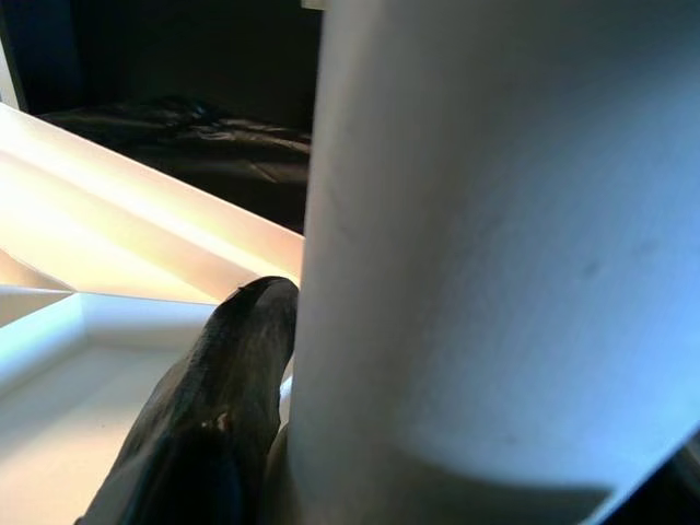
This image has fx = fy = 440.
point (x=191, y=216) camera range (inches) = 11.7
point (x=93, y=395) depth from viewpoint (inches) = 7.3
point (x=93, y=378)–point (x=191, y=216) distance (inches) = 5.3
point (x=623, y=66) distance from viewpoint (inches) = 1.6
depth order point (x=93, y=185) vs point (x=562, y=181) - farther = point (x=93, y=185)
larger camera distance point (x=93, y=378) or point (x=54, y=282) = point (x=54, y=282)
